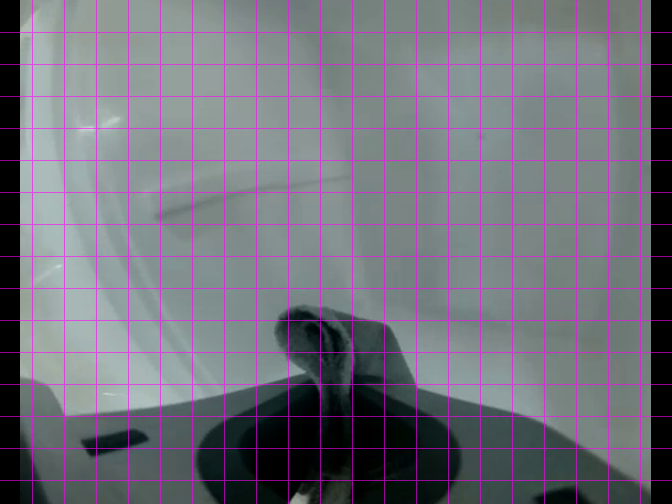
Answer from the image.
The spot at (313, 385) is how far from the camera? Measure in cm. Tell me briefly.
Around 7.9 cm.
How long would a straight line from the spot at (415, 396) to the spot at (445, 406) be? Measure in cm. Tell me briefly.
About 1.2 cm.
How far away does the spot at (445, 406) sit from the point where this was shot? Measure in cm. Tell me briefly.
Roughly 5.7 cm from the viewpoint.
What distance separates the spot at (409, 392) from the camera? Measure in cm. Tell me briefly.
Looks like 7.0 cm.
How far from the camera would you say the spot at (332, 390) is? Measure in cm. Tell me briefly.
It's 8.2 cm away.
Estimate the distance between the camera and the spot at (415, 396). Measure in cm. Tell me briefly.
Depth: 6.6 cm.
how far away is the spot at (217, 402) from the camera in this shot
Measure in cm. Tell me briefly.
Roughly 5.8 cm from the viewpoint.
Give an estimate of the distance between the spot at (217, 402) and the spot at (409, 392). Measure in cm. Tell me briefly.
approx 7.2 cm
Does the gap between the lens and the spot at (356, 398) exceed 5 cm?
yes
